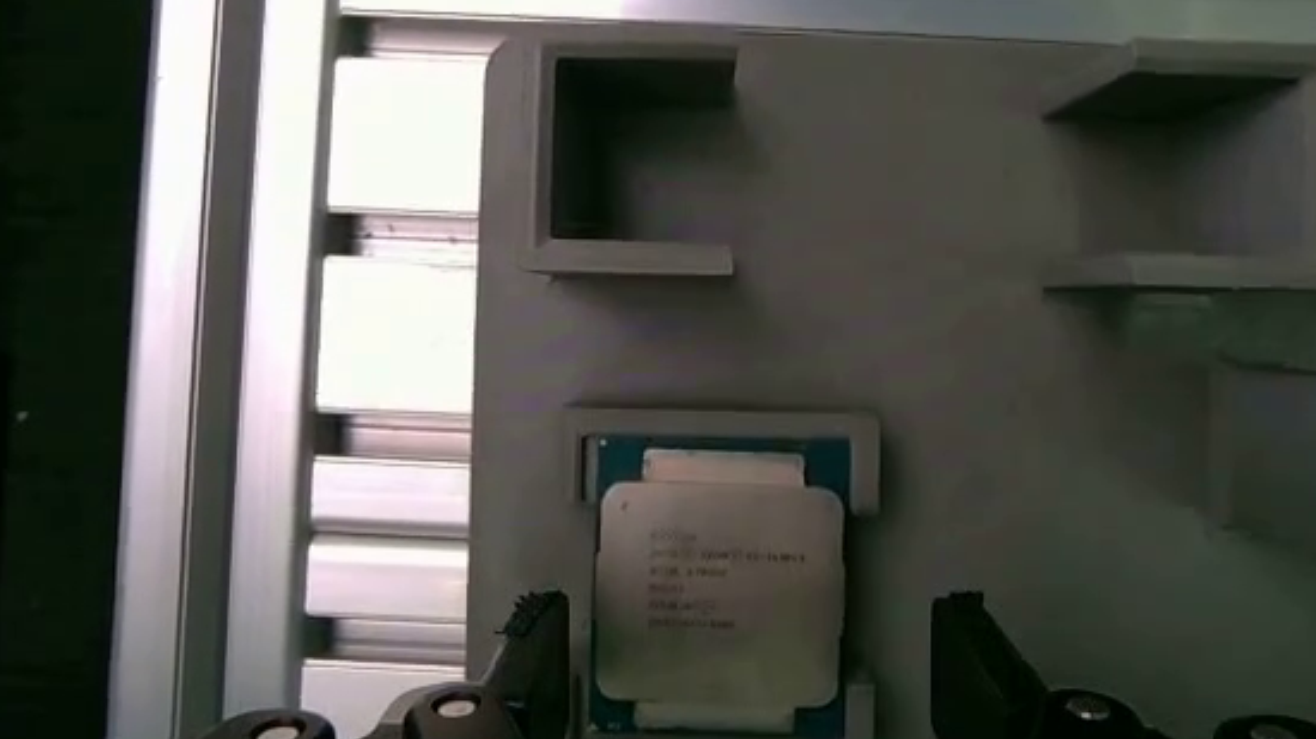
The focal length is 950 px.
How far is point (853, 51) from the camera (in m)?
0.18
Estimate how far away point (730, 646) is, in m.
0.16
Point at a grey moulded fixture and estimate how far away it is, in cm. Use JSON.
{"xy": [1199, 144], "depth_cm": 17.3}
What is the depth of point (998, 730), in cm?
11.2
